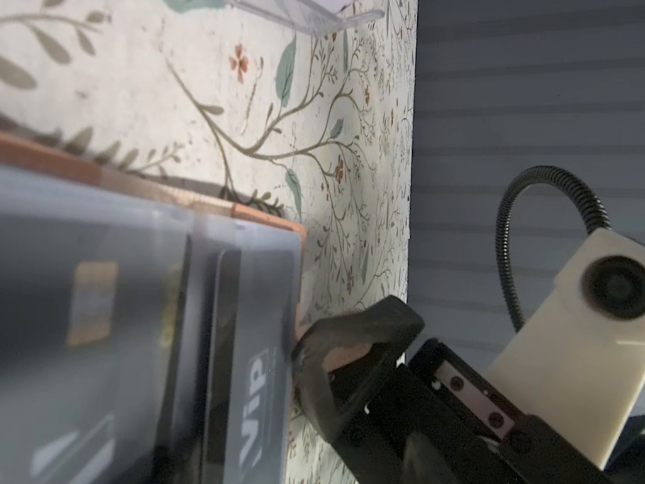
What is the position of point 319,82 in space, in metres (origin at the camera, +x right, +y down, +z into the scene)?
(-0.002, -0.071, 0.200)

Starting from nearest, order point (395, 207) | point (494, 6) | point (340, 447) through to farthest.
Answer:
point (340, 447) < point (395, 207) < point (494, 6)

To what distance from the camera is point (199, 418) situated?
9.2 centimetres

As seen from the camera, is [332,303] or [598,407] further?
[332,303]

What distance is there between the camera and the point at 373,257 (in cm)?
36.6

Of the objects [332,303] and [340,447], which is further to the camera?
[332,303]

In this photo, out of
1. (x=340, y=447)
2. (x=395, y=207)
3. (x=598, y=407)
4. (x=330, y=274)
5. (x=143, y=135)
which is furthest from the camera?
(x=395, y=207)

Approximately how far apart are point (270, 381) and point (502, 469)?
9.7cm

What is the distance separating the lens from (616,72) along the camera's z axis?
1.993ft

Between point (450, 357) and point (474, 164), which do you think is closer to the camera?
point (450, 357)

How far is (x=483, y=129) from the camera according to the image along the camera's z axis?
0.660m

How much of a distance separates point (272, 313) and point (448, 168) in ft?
1.971

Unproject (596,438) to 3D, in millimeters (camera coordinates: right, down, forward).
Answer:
(98, 65, 162)

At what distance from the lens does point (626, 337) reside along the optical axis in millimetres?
160

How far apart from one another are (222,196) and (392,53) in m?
0.351

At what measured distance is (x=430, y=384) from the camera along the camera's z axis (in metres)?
0.199

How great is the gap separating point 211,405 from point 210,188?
52 mm

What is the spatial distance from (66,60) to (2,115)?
1.5cm

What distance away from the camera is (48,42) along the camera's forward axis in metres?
0.065

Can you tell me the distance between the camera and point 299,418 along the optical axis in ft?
0.653

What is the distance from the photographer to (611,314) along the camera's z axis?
16.4 cm

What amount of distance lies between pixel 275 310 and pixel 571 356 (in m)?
0.118

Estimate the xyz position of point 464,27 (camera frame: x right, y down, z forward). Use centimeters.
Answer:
(21.9, -31.4, 65.9)
